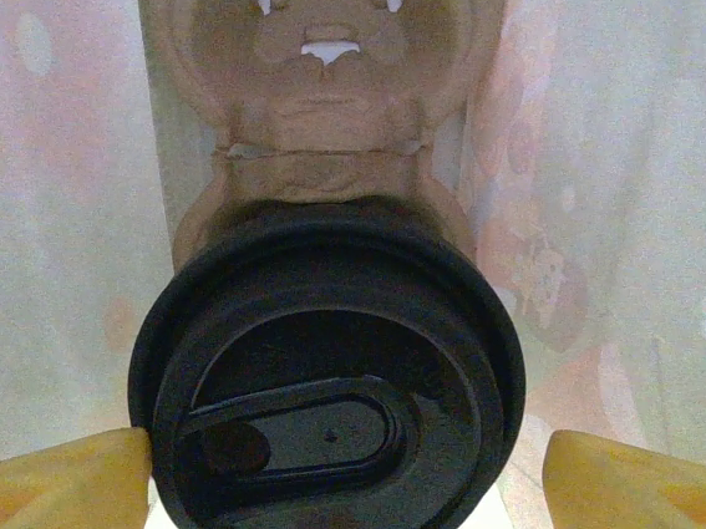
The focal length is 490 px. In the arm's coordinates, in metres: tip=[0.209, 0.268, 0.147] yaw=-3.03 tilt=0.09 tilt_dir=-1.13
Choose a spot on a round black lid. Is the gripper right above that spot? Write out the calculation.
Round black lid: pixel (325, 380)
Going straight down, the gripper lands at: (351, 433)
Offset right in the image ≈ -0.005 m
Offset up in the image ≈ 0.015 m
Image right, in the arm's axes = (cos(yaw), sin(yaw)) = (cos(-3.03), sin(-3.03)) = (-0.994, -0.111)
Image up, in the arm's axes = (-sin(yaw), cos(yaw)) = (0.111, -0.994)
Move = offset right * image right + offset up * image up = -0.005 * (-0.994, -0.111) + 0.015 * (0.111, -0.994) = (0.007, -0.014) m
Goal = tip + move = (0.209, 0.268) + (0.007, -0.014) = (0.216, 0.254) m
Distance to move = sqrt(0.007^2 + (-0.014)^2) = 0.016 m
Lined up (within 0.02 m)? 0.016 < 0.02, so yes
